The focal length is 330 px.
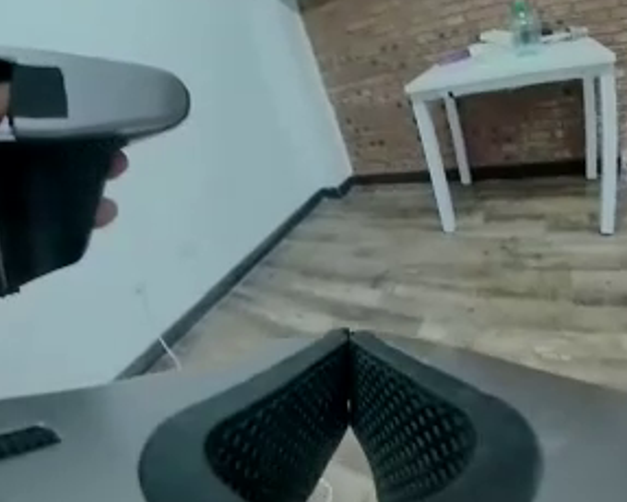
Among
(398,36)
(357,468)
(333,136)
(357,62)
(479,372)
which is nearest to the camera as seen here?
(479,372)

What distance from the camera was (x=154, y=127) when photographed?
0.122 m

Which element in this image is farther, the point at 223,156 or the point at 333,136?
the point at 333,136

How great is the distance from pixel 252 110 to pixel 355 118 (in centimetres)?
69.0

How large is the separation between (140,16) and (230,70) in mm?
562

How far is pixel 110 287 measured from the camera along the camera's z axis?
1355 millimetres

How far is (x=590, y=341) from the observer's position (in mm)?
852

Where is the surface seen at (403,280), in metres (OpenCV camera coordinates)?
(0.389, 0.138, 1.438)

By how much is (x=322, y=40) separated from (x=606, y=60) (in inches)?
63.39

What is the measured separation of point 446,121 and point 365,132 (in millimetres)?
572

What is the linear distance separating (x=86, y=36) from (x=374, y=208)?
1.754 meters

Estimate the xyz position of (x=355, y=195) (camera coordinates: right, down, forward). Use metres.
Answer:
(0.286, -0.380, 2.251)

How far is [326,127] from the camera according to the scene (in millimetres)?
2113

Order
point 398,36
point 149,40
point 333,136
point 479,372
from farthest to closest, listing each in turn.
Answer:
point 333,136
point 398,36
point 149,40
point 479,372

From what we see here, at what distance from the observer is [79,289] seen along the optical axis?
4.124 ft

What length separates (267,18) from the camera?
65.90 inches

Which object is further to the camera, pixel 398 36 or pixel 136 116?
pixel 398 36

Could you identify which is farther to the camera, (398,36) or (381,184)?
(381,184)

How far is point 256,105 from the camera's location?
180.8cm

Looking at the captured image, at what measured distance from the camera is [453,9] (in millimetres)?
1282

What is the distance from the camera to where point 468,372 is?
0.268 feet

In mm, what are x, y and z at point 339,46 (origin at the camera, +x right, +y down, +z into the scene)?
(142, -1247, 1765)

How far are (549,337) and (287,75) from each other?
1914 mm
